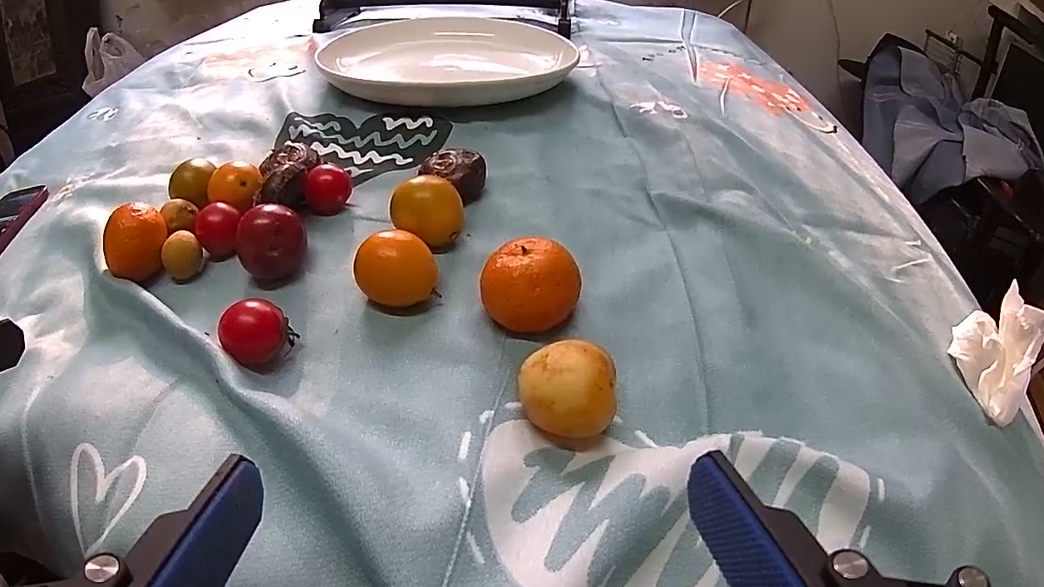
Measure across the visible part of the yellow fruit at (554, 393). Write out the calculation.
True size ~ 3.5 cm
Endpoints: (518, 395), (616, 392)
Size in pixels = sqrt((616 - 518)**2 + (395 - 392)**2) = 98 px
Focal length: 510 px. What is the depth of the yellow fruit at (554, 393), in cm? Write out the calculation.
Distance from the camera = focal length * true size / size in pixels = 510 * 3.5 / 98 = 18.2 cm
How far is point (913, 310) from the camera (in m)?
0.236
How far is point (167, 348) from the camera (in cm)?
20.8
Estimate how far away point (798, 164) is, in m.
0.345
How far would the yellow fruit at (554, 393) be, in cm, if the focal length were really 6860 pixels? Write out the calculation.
Distance from the camera = focal length * true size / size in pixels = 6860 * 3.5 / 98 = 245.0 cm
